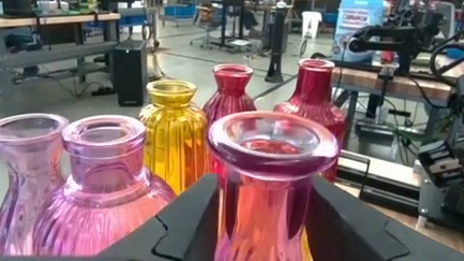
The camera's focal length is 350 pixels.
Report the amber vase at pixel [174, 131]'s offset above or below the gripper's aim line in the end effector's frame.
3.0 centimeters down.

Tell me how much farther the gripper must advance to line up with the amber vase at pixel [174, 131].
About 13.1 centimeters.

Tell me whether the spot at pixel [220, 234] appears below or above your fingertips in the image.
Below.

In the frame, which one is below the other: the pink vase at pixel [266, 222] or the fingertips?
The pink vase at pixel [266, 222].

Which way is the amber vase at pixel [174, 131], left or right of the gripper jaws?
Left.

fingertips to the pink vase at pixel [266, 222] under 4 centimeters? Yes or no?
Yes.

